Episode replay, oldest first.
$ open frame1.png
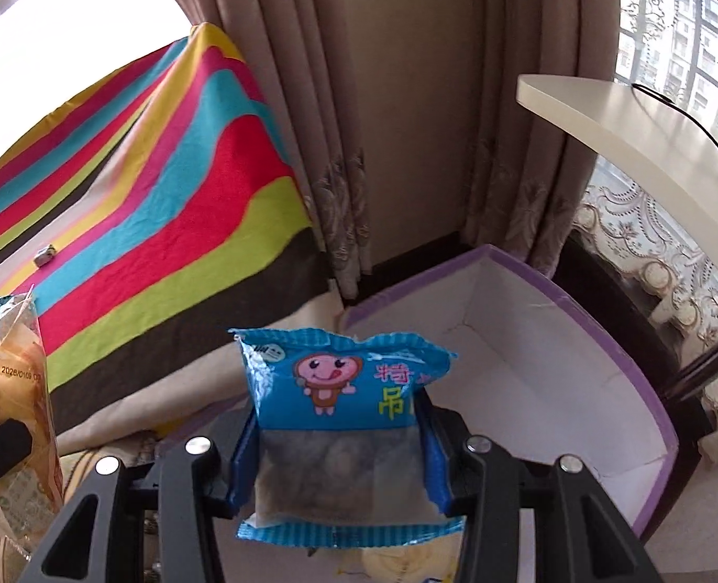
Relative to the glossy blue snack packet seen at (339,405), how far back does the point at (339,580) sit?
The gap is 8.9 centimetres.
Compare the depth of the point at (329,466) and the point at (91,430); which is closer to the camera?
The point at (329,466), by the look of it.
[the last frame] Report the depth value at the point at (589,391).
The point at (589,391) sits about 21.6 centimetres away.
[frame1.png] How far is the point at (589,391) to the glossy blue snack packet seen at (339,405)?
24.6 centimetres
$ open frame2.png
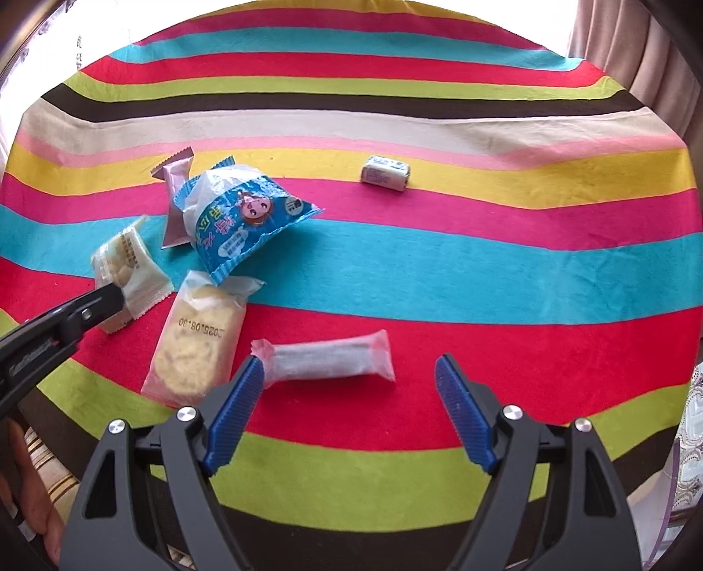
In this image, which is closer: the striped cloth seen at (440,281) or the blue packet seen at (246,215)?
The blue packet is in front.
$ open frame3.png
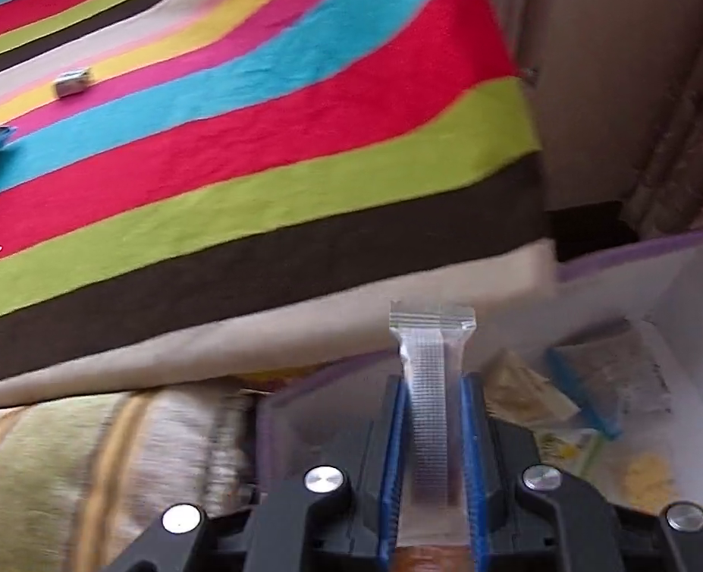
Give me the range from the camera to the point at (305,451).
The camera is 23.5 centimetres from the point at (305,451).
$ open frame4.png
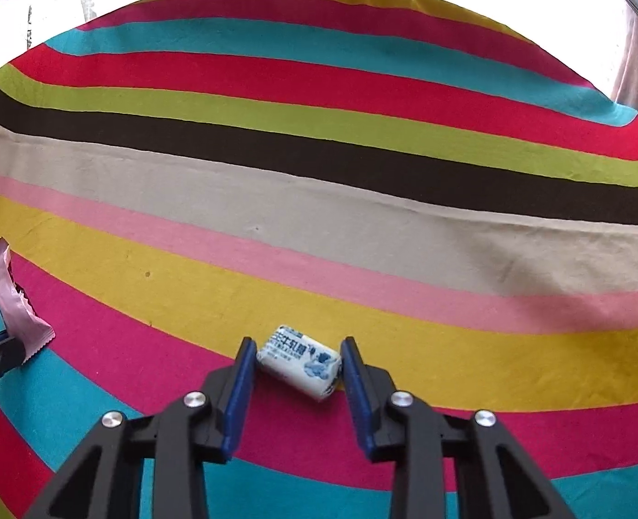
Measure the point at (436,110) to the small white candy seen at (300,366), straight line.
roughly 24.3 centimetres
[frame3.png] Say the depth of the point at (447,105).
23.6 centimetres, roughly.
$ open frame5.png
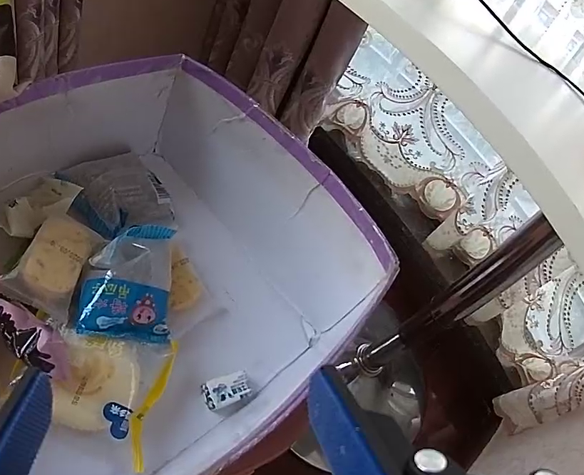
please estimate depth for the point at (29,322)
Approximately 22.5 centimetres.
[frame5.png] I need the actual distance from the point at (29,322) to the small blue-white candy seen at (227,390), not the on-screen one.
That's roughly 14.4 centimetres.
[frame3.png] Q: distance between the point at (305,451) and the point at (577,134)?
approx 72.7 centimetres
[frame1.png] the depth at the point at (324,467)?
Somewhere near 8.6 centimetres.
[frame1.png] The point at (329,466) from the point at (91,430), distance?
Close to 19.0 centimetres.
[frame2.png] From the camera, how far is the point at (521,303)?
Somewhere near 15.2 centimetres.
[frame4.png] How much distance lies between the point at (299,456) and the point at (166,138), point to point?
I get 25.7 centimetres.
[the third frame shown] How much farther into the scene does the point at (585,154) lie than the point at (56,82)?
Depth difference is 43.8 centimetres.
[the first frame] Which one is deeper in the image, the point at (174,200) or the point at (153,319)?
The point at (174,200) is farther.
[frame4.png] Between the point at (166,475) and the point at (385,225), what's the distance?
Estimated: 17.1 centimetres.
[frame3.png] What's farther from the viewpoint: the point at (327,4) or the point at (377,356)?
Farther: the point at (327,4)
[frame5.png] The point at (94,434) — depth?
The camera is 24.6 centimetres from the point at (94,434).
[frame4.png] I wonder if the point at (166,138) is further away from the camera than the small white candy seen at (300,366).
Yep
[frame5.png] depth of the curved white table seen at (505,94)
Approximately 23.0 centimetres.
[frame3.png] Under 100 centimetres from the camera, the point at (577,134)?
Yep
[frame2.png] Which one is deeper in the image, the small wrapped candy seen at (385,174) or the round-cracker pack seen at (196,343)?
Farther: the small wrapped candy
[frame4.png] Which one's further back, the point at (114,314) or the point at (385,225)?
The more distant is the point at (385,225).
